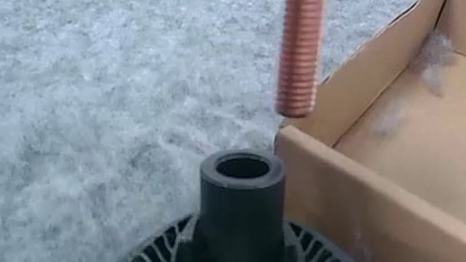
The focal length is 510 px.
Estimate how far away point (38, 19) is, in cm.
25.6
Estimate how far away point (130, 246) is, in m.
0.165
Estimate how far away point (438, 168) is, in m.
0.205
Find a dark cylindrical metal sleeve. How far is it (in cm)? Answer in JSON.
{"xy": [239, 229], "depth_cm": 10.9}
